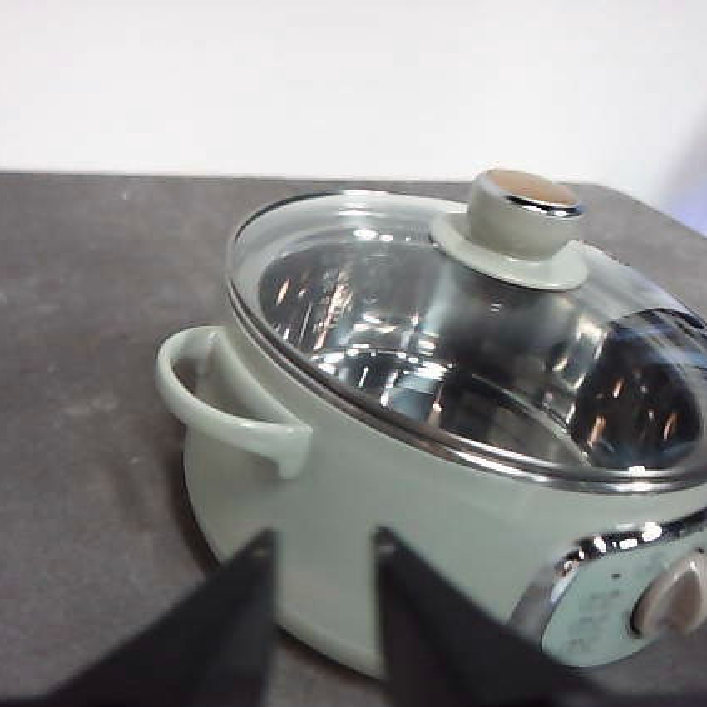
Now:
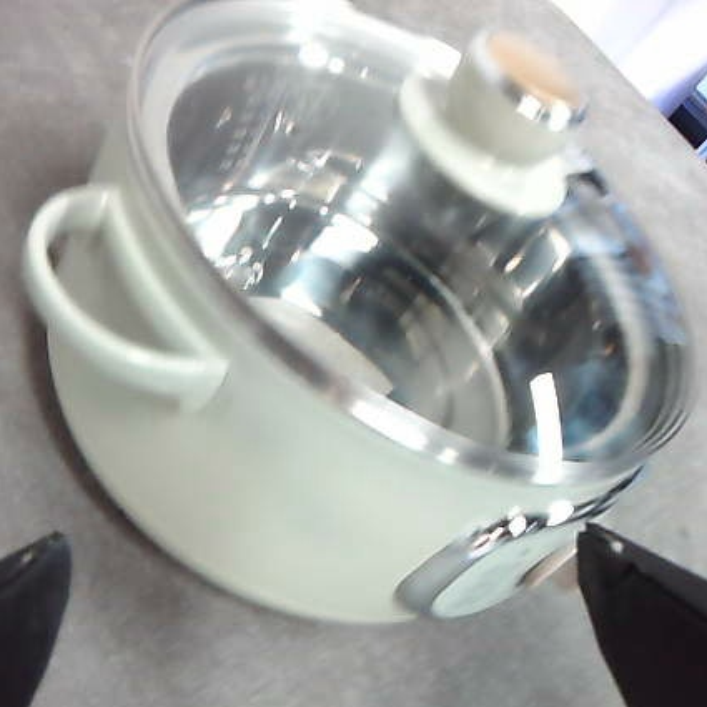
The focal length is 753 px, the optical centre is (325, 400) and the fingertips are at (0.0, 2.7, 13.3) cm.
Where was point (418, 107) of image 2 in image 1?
[447, 234]
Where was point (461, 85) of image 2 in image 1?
[475, 208]
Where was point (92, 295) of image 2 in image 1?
[210, 400]
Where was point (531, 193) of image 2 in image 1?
[558, 276]
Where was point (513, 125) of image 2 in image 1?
[523, 220]
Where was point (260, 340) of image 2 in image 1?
[339, 404]
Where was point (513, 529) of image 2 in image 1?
[593, 550]
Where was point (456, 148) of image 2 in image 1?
[485, 256]
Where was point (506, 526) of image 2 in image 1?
[587, 548]
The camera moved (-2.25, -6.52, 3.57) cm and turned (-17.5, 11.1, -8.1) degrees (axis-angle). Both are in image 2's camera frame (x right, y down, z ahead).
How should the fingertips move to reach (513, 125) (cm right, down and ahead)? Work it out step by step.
Same point in image 1: (523, 220)
Lens distortion: small
With the camera's turn undone = (523, 220) rotated by (17.5, -11.1, 8.1) degrees = (429, -15)
Parallax in y = -15 − 125 = -140 px
Pixels from centre = -15 − 400 = -415 px
Depth = (focal length × move down − pixels from centre × move ahead) ÷ parallax = (753 × (-6.52) − (-415) × 3.57) ÷ (-140) = (-4909.56 − (-1481.55)) ÷ (-140) = -3428.01 ÷ (-140) = 24.5 cm
Right of the camera = (x − centre x) × depth ÷ focal length = (513 − 325) × 24.5 ÷ 753 = 6.1 cm
Down from the camera = (y − centre y) × depth ÷ focal length = (125 − 400) × 24.5 ÷ 753 = -8.9 cm
Offset = (right, down, depth) − fingertips = (6.1, -8.9, 24.5) − (0.0, 2.7, 13.3) = (6.1, -11.6, 11.2) cm
If I closed now, would that point be between the fingertips? no
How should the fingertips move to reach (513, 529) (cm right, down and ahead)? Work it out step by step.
Same point in image 1: (593, 550)
Lens distortion: small
With the camera's turn undone = (593, 550) rotated by (17.5, -11.1, 8.1) degrees = (427, 340)
Parallax in y = 340 − 529 = -189 px
Pixels from centre = 340 − 400 = -60 px
Depth = (focal length × move down − pixels from centre × move ahead) ÷ parallax = (753 × (-6.52) − (-60) × 3.57) ÷ (-189) = (-4909.56 − (-214.2)) ÷ (-189) = -4695.36 ÷ (-189) = 24.8 cm
Right of the camera = (x − centre x) × depth ÷ focal length = (513 − 325) × 24.8 ÷ 753 = 6.2 cm
Down from the camera = (y − centre y) × depth ÷ focal length = (529 − 400) × 24.8 ÷ 753 = 4.2 cm
Offset = (right, down, depth) − fingertips = (6.2, 4.2, 24.8) − (0.0, 2.7, 13.3) = (6.2, 1.5, 11.5) cm
If I closed now, would that point be between the fingertips? no
